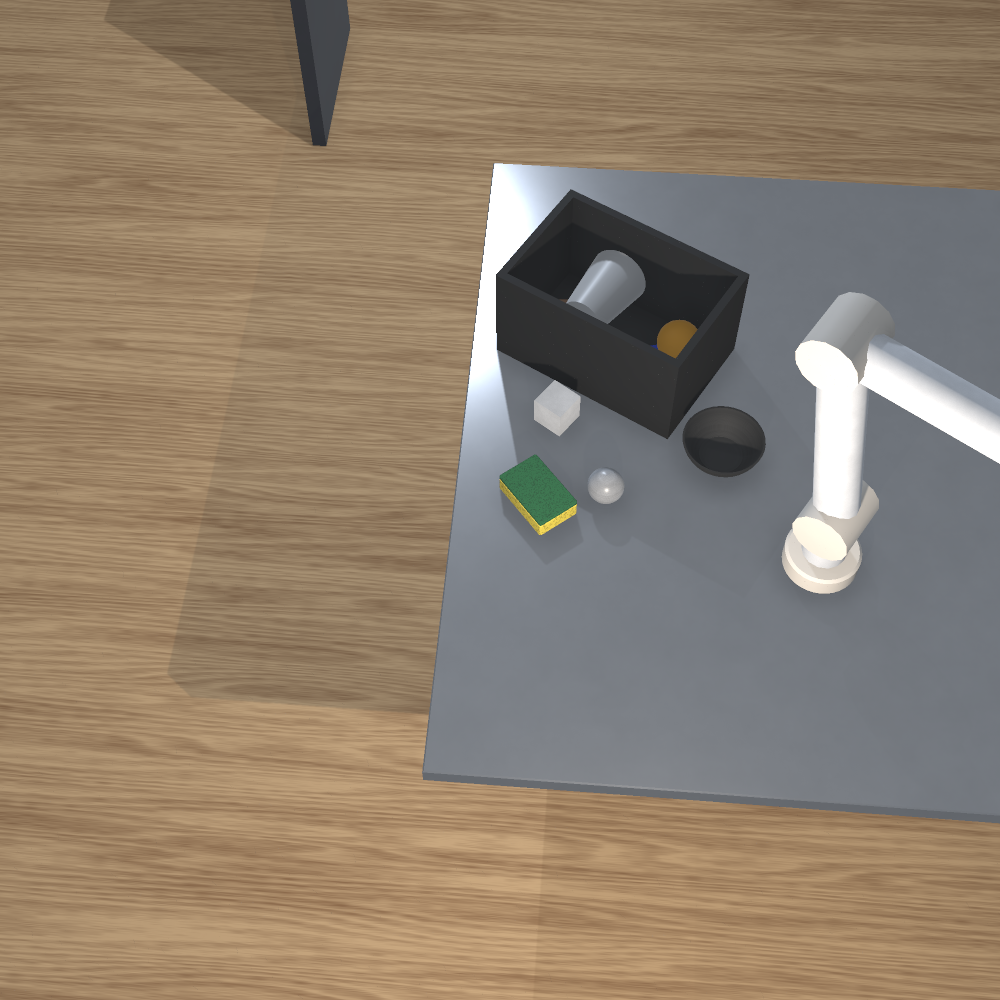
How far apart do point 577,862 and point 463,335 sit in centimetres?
122.4

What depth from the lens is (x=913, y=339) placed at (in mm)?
2217

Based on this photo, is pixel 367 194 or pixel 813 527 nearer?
pixel 813 527

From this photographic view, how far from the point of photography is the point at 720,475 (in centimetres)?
204.5

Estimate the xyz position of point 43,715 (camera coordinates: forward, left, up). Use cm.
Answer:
(277.3, 86.8, -41.0)

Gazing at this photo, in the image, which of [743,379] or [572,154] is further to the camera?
[572,154]

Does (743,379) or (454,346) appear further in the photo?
(454,346)

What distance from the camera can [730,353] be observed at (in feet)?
7.23

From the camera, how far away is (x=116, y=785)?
269.7cm

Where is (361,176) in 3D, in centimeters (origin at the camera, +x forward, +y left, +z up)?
(352.0, 33.4, 78.1)

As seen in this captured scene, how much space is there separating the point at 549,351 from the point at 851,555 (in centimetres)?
52.3

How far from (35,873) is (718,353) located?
1527mm

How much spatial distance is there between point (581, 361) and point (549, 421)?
98 mm

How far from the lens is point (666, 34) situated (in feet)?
12.41

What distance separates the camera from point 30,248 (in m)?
3.40

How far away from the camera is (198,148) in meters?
3.57

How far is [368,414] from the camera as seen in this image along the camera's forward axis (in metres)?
3.14
